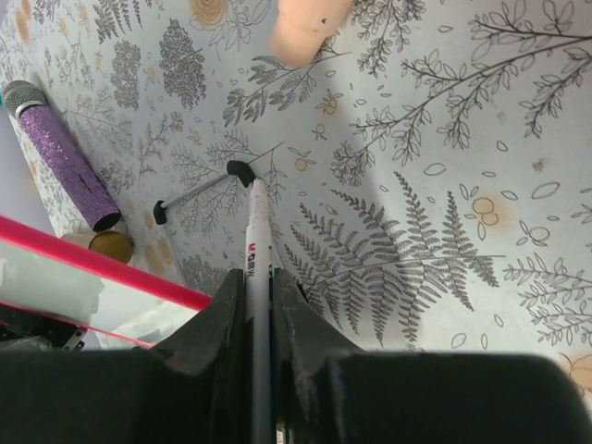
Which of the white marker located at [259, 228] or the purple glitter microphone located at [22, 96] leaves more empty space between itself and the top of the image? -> the white marker
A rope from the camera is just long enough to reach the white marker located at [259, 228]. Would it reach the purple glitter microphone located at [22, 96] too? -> no
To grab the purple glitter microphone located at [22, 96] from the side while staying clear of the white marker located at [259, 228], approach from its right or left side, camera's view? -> left
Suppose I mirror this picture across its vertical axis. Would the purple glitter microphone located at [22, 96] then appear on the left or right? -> right
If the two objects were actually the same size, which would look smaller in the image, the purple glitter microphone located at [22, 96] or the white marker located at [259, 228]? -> the purple glitter microphone
